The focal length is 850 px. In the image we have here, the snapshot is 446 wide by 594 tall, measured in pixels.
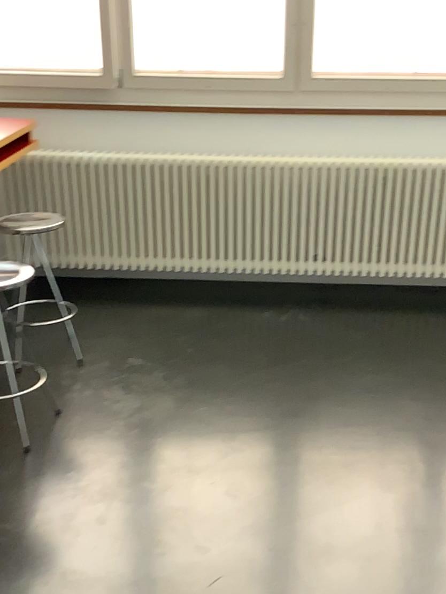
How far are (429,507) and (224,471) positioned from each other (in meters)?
0.68

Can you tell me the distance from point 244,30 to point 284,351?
1.68 metres

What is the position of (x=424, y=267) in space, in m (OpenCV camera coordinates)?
(1.04, -0.15, 4.38)

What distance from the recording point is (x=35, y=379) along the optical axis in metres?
3.47

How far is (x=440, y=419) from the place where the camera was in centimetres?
314

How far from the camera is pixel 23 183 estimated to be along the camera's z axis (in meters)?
4.41

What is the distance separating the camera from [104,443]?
9.86ft

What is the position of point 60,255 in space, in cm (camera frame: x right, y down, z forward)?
(-86, -22, 457)

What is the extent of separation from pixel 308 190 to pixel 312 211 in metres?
0.11

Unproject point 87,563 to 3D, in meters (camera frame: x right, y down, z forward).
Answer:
(-0.38, 0.75, 2.37)

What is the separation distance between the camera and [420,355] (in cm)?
366

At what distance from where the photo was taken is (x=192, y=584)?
90.2 inches

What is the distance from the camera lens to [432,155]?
4225 mm

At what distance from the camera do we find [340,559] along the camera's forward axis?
2.39 metres

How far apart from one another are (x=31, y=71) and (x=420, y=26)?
1972 millimetres

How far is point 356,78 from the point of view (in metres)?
4.28

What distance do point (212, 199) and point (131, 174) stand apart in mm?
420
